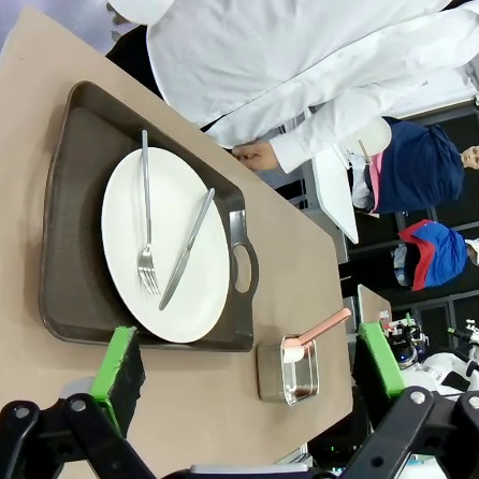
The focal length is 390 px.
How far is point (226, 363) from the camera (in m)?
0.578
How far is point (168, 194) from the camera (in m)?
0.520
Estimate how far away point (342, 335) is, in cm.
117.7
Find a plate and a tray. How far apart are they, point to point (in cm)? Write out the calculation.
Plate: pixel (124, 221), depth ≈ 43.6 cm
Tray: pixel (72, 232), depth ≈ 37.9 cm
Offset in the image plane ≈ 4.1 cm
Depth offset = 43.6 - 37.9 = 5.7 cm
Distance = sqrt(offset in the image plane^2 + depth offset^2) = sqrt(4.1^2 + 5.7^2) = 7.0 cm
